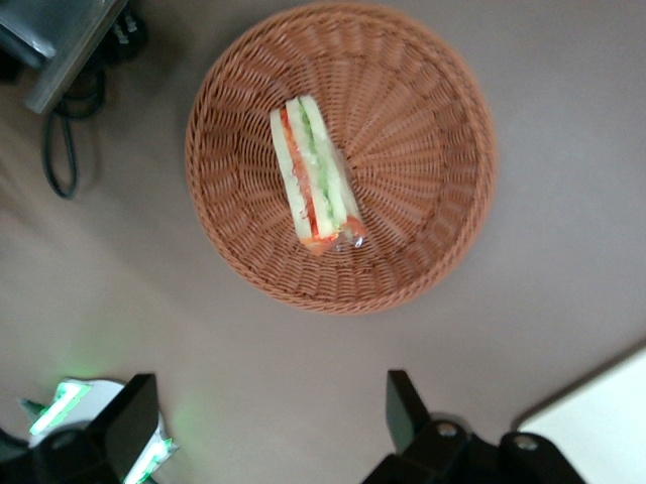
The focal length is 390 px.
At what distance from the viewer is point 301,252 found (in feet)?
1.48

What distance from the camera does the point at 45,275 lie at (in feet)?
1.73

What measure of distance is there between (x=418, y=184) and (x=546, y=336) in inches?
9.64

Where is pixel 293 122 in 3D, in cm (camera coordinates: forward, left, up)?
(37.5, 3.1, 12.0)

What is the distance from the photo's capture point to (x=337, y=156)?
39.9 cm

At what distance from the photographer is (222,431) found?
58.8 cm

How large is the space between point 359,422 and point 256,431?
0.16 metres

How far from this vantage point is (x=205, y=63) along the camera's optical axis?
40.4 cm

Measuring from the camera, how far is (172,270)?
500 mm

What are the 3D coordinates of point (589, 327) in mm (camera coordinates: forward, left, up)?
(452, -307, -93)

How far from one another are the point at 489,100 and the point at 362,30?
0.460ft

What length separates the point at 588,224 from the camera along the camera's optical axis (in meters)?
0.41

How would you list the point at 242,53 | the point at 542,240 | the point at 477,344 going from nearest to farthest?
the point at 242,53
the point at 542,240
the point at 477,344

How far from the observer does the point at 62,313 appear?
547mm

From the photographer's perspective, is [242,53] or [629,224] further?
[629,224]

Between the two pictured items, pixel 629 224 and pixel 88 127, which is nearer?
pixel 629 224

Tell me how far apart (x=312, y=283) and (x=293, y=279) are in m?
0.02

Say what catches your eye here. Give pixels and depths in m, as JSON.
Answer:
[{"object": "basket", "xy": [425, 132], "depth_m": 0.394}, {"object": "sandwich", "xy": [314, 175], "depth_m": 0.343}]
